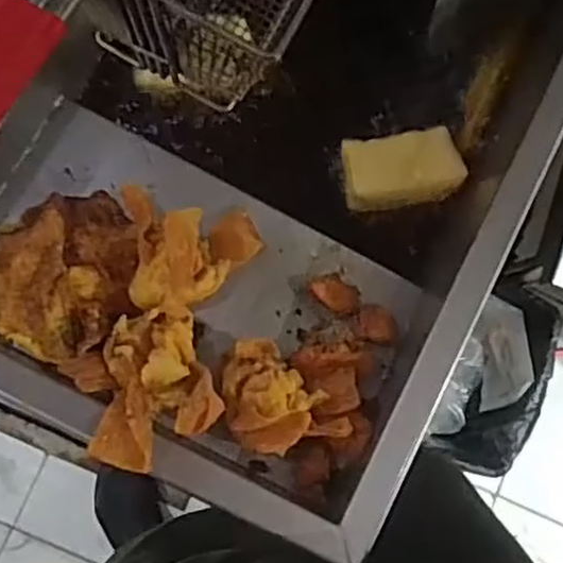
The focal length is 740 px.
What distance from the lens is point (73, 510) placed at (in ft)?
4.58

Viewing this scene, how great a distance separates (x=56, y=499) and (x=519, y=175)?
3.737ft

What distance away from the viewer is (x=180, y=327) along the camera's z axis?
1.815ft

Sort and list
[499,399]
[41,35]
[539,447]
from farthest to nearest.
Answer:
[539,447]
[499,399]
[41,35]

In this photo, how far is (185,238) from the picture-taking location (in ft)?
1.78

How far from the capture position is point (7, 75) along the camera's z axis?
0.25 metres

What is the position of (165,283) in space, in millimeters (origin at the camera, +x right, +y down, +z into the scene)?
(-89, 1, 566)

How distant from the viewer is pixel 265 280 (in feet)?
2.02

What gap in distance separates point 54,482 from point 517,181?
1.12 metres

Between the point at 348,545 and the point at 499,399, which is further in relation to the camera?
the point at 499,399

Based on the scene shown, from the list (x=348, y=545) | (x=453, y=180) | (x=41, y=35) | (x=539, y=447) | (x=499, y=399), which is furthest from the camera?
(x=539, y=447)

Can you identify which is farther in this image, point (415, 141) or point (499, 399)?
point (499, 399)

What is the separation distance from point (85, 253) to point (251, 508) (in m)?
0.23

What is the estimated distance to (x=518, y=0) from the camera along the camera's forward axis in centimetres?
70.3

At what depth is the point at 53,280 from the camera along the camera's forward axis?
0.57 m

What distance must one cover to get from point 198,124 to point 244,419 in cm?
28.9

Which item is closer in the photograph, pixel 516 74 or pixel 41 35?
pixel 41 35

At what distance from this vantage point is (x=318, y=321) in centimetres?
62.1

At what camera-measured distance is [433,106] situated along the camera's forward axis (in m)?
0.71

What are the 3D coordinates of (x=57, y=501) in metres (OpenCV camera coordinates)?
(-0.422, 0.416, 1.398)

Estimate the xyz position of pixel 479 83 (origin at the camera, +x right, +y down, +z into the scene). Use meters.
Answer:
(0.186, -0.186, 0.689)

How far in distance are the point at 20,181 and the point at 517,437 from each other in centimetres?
76.9

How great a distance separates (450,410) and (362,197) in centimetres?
56.5
